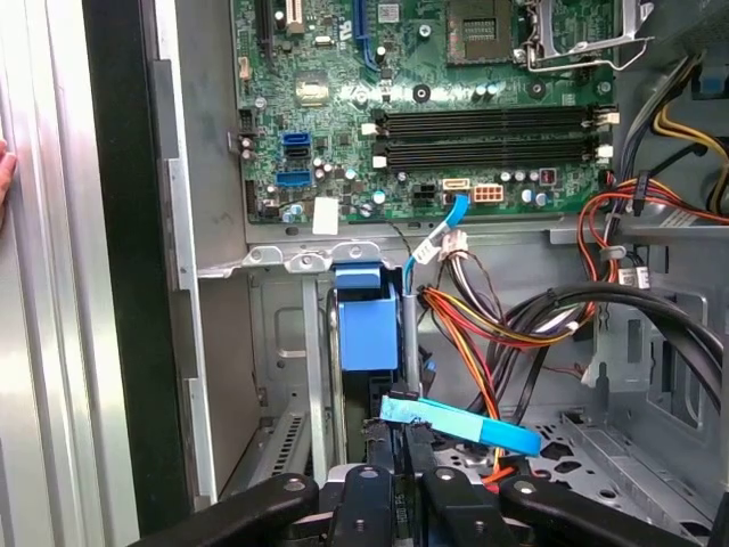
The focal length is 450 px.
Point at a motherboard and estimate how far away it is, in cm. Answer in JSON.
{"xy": [385, 107], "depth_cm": 30.5}
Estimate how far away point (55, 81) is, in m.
0.321
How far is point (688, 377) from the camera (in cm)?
30.5
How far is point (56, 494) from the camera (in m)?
0.352
